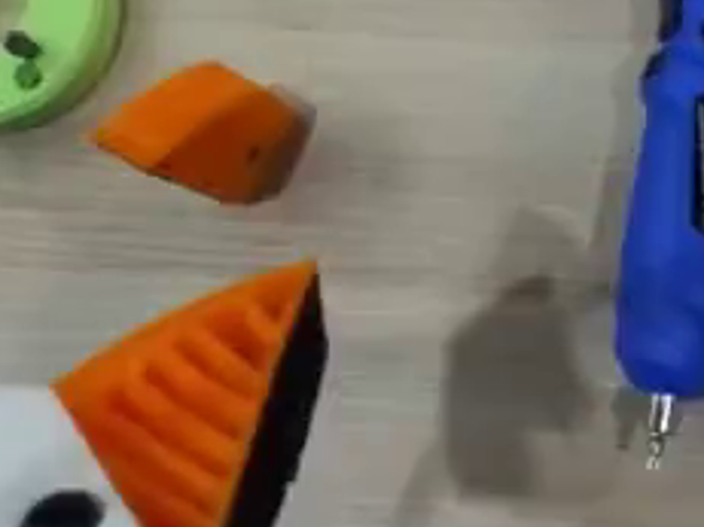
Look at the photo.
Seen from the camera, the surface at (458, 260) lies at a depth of 393 millimeters.
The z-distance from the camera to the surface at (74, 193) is 423 millimeters.
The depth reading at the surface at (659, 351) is 336 millimeters.
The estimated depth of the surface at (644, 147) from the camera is 350 millimeters.
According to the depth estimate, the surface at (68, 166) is 424 millimeters from the camera.
